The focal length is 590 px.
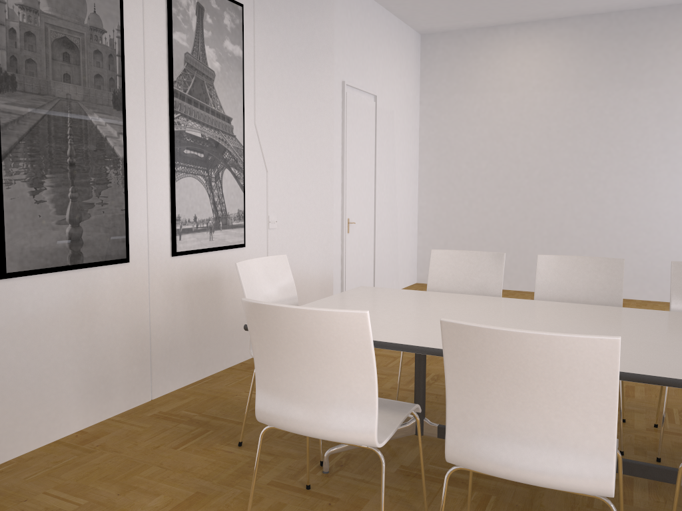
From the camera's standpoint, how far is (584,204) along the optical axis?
7455 mm

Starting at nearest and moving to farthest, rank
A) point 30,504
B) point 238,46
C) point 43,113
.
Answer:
point 30,504, point 43,113, point 238,46

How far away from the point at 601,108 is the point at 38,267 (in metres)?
6.67

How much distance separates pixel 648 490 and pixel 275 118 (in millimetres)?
3555

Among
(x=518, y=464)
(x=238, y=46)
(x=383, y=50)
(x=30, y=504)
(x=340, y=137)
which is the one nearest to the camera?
(x=518, y=464)

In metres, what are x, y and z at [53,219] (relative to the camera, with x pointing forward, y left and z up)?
(2.97, 1.45, 0.12)

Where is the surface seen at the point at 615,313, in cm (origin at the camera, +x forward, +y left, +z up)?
(281, -130, -34)

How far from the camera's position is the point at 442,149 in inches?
324

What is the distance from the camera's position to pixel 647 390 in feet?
12.7

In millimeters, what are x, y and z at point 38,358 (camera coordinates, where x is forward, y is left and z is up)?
(2950, 1509, -576)

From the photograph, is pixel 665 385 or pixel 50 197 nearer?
pixel 665 385

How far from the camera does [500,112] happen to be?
7834 millimetres

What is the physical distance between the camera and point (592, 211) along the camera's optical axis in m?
7.42

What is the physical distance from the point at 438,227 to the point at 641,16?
140 inches

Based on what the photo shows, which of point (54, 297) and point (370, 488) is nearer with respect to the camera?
point (370, 488)

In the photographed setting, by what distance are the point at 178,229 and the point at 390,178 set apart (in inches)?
162

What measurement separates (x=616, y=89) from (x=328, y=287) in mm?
4425

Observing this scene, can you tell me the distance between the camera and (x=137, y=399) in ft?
11.7

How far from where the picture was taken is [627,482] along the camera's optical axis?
2.64 metres

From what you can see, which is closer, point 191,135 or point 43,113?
point 43,113

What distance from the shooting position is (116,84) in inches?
129

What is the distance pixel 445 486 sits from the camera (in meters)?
1.86

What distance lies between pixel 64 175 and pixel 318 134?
2.75m
